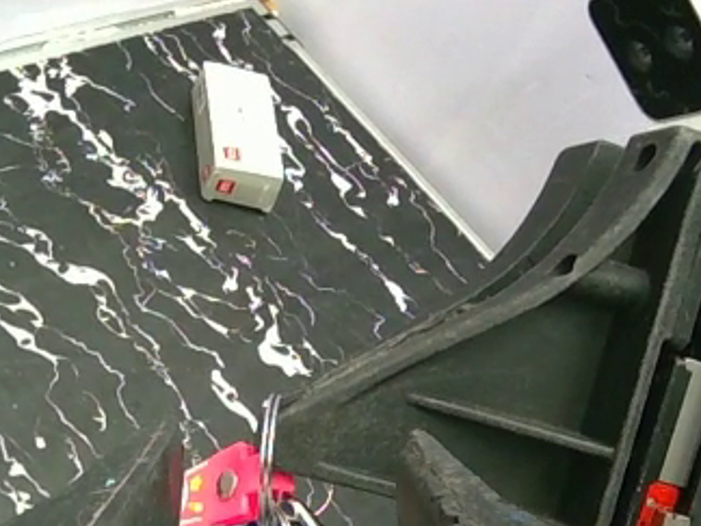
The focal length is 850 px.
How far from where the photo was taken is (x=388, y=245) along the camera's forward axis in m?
0.689

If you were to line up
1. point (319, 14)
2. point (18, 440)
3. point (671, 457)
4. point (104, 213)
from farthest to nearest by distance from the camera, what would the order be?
1. point (319, 14)
2. point (104, 213)
3. point (18, 440)
4. point (671, 457)

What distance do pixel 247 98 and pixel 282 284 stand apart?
153 mm

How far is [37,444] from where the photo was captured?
0.458 metres

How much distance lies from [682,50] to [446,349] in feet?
0.350

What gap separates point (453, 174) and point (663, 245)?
59.9cm

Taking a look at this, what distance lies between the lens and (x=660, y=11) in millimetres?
234

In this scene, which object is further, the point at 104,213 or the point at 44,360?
the point at 104,213

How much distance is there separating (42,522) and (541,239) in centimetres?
16.0

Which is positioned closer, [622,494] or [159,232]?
[622,494]

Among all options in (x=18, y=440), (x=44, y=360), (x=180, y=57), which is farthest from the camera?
(x=180, y=57)

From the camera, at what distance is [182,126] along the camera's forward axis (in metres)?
0.666

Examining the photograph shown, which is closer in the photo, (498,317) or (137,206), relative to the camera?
(498,317)

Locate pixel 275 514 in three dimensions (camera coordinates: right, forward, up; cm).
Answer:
(-1.8, 19.4, -5.9)

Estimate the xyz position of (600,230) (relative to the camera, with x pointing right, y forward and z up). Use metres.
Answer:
(0.057, 0.201, 0.007)

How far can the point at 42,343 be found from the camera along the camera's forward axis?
19.58 inches

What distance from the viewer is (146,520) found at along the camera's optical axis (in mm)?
112

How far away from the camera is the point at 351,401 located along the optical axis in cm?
19.5

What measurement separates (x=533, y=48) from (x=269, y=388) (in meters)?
0.358

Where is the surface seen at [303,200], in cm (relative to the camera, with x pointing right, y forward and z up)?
(-3.8, 67.7, 4.8)

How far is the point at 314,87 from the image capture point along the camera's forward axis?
30.42 inches

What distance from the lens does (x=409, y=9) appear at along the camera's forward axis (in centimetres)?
77.1

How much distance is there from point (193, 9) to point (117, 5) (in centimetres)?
7.6
